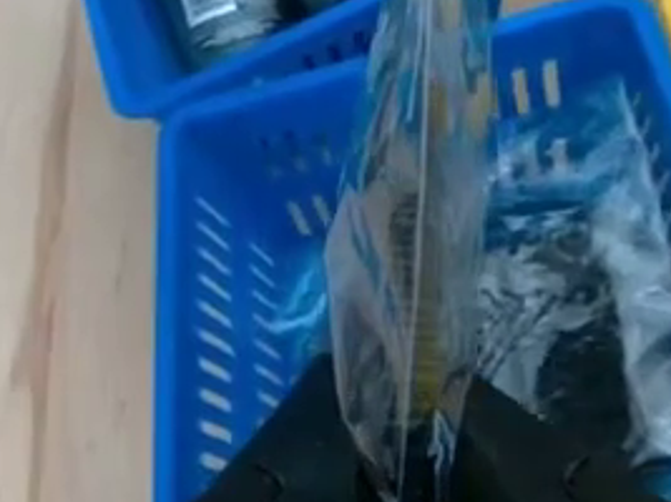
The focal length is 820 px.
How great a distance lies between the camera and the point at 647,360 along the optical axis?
0.155 meters

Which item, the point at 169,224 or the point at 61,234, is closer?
the point at 169,224

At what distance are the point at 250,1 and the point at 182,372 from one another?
128mm

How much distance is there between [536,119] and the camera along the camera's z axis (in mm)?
193

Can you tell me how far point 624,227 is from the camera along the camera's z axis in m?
0.168

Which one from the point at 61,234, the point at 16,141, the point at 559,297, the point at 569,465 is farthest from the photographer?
the point at 16,141

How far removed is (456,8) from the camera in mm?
86

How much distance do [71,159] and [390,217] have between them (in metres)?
0.219

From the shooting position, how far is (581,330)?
0.163 metres

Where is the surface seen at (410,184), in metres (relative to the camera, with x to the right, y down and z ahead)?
(0.007, -0.007, 0.083)

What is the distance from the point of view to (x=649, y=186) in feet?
0.554

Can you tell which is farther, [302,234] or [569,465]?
[302,234]

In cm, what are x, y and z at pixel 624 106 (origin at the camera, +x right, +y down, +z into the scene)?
(6.2, -3.1, 17.9)

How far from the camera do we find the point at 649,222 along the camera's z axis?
0.544 ft

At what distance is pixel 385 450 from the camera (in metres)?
0.079

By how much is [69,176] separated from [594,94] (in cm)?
17.4

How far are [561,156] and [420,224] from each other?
11.2 centimetres
